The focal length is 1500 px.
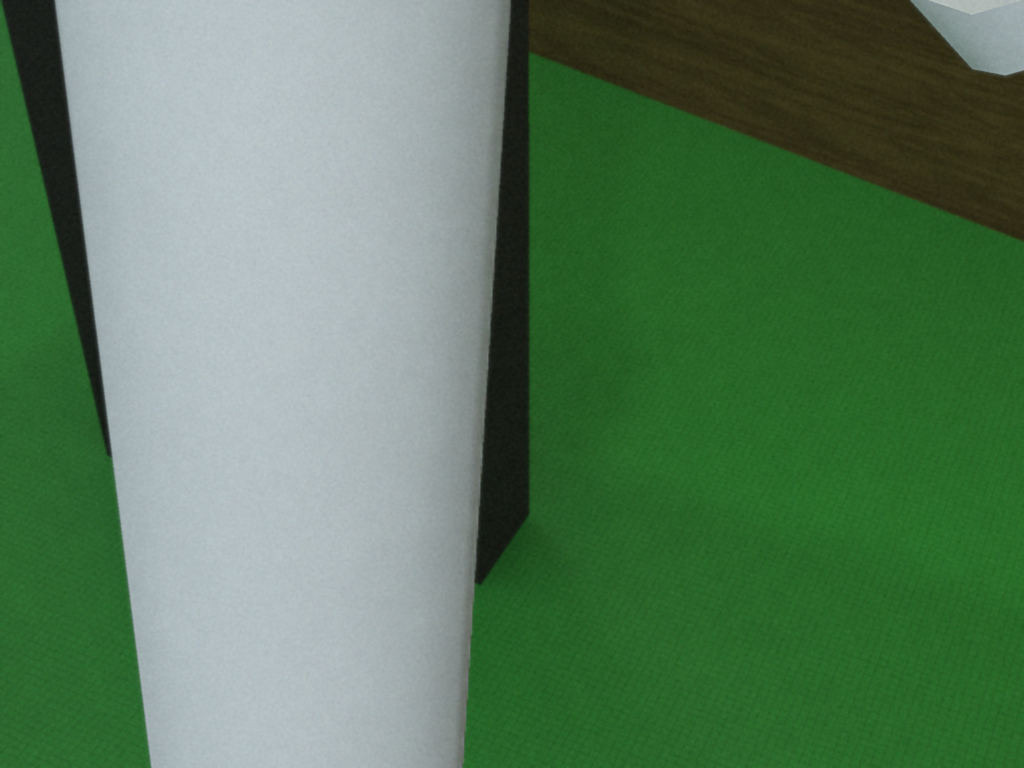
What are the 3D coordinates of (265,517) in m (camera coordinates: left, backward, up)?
(0.037, -0.225, -0.020)

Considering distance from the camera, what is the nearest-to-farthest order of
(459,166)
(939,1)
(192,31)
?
(192,31) < (459,166) < (939,1)

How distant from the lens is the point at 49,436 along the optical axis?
7.700 feet

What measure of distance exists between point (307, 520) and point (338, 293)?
0.134 ft

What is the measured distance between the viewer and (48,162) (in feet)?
6.484

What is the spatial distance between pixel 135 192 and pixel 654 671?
1825 millimetres

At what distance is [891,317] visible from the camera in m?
2.578

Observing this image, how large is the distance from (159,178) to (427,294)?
0.133 feet

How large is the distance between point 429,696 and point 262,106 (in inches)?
4.80

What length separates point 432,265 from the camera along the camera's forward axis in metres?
0.210

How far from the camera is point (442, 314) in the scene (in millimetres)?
217

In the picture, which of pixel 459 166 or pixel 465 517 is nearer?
pixel 459 166

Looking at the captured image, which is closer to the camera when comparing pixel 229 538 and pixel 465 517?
pixel 229 538

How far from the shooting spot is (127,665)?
6.489 ft

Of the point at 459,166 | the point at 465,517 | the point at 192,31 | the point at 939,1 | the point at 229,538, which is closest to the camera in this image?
the point at 192,31

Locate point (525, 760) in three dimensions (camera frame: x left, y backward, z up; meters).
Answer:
(-0.017, -1.852, -0.466)

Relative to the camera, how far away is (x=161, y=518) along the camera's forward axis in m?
0.232

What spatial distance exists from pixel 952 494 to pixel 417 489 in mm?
2108

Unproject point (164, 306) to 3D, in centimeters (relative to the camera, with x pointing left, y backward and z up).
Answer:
(4.8, -20.7, 1.1)

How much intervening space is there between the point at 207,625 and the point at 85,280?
192.8 cm

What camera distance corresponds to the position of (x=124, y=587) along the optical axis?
2089 millimetres

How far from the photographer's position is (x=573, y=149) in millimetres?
3043

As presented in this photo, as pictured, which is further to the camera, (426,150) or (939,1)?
(939,1)
